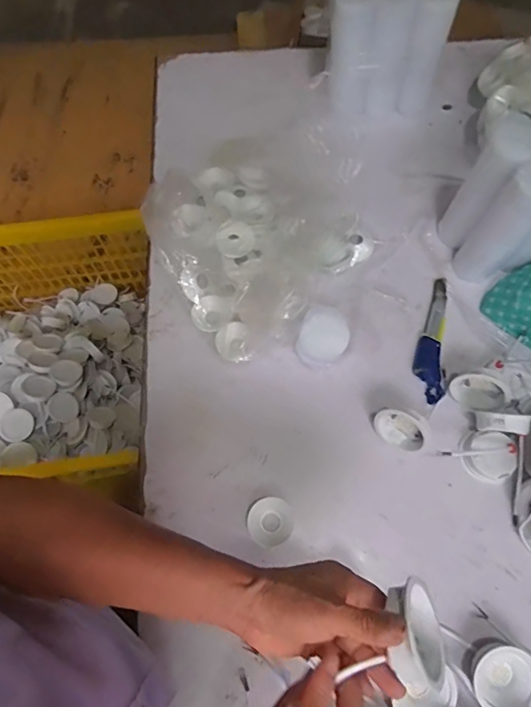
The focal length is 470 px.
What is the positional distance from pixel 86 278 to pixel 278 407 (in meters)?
1.127

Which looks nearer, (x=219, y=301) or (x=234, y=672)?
(x=234, y=672)

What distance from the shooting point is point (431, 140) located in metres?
0.842

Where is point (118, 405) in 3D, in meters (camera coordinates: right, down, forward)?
(-0.387, 0.136, 1.227)

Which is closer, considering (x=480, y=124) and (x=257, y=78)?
(x=480, y=124)

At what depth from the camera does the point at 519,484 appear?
59.4 centimetres

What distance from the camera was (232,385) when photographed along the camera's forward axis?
2.198 ft

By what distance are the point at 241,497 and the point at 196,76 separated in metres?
0.757

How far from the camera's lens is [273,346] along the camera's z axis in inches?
26.65

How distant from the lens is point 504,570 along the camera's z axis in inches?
22.53

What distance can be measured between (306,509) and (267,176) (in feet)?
1.742

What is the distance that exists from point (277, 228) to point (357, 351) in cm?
22.4

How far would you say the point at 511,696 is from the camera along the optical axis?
513 mm

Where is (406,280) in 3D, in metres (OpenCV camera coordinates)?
(0.217, -0.112, 0.719)

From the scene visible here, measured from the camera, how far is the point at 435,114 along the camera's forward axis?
0.867m

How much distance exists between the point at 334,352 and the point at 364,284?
0.448 ft

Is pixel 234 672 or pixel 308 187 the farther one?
pixel 308 187

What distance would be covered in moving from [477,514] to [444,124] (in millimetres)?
679

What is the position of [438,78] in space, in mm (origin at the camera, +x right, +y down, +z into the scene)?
(335, -532, 903)

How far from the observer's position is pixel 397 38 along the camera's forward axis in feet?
2.362

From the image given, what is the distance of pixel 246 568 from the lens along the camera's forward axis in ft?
1.125

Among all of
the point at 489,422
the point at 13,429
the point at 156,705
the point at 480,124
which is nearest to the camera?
the point at 156,705

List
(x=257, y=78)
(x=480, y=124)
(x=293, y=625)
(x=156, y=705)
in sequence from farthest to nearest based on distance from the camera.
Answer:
(x=257, y=78) > (x=480, y=124) > (x=156, y=705) > (x=293, y=625)
